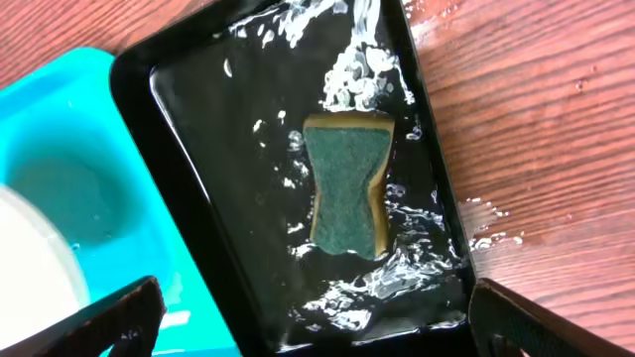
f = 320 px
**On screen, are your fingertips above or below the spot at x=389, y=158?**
below

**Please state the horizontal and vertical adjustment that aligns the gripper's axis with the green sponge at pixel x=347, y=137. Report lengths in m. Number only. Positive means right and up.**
0.019, 0.013

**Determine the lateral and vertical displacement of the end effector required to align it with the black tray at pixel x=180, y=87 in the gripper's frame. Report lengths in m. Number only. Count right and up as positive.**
-0.099, 0.033

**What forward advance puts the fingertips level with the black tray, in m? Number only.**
0.168

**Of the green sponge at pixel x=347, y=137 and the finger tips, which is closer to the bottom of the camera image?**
the finger tips

